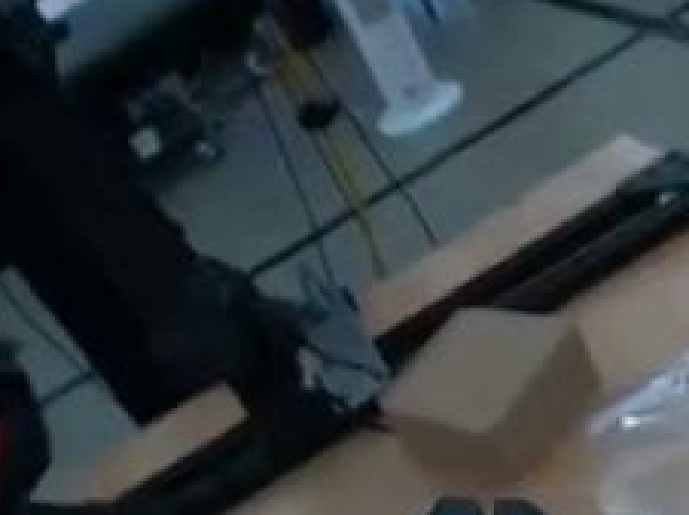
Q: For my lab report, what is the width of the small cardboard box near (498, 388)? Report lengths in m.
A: 0.138 m
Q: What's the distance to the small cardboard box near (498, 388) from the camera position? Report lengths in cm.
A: 63.5 cm
